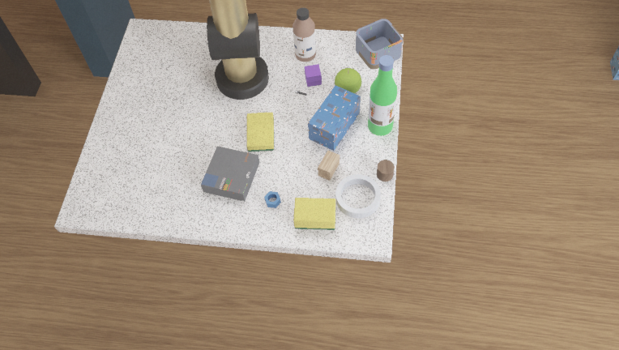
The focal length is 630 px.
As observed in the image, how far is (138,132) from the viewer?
152.3 cm

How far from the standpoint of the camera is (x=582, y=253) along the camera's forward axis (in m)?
2.282

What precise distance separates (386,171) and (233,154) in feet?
1.146

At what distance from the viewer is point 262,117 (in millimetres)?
1500

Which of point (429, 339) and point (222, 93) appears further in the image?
point (429, 339)

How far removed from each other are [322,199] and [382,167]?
156 mm

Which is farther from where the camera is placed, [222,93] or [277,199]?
[222,93]

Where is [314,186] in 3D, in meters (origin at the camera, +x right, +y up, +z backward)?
(0.012, -0.027, -1.424)

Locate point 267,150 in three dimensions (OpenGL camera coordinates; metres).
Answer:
(-0.098, 0.058, -1.477)

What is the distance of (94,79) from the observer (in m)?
2.802

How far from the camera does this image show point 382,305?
2.212m

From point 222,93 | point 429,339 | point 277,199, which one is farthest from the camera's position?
point 429,339

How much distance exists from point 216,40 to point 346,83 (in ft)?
1.060

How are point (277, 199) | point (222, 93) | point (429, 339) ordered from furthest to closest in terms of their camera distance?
point (429, 339) → point (222, 93) → point (277, 199)

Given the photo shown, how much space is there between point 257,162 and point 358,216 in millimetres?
265

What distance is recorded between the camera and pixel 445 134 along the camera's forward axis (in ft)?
8.448

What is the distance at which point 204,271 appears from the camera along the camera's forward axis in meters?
2.305

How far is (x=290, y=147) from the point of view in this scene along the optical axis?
148.2 cm

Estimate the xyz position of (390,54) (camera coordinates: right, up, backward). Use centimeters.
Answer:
(20.2, 30.2, -157.7)

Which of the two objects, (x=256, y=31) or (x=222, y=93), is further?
(x=222, y=93)

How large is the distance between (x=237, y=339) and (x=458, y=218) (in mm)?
928

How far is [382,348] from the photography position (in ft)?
6.998

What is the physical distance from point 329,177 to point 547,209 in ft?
4.232
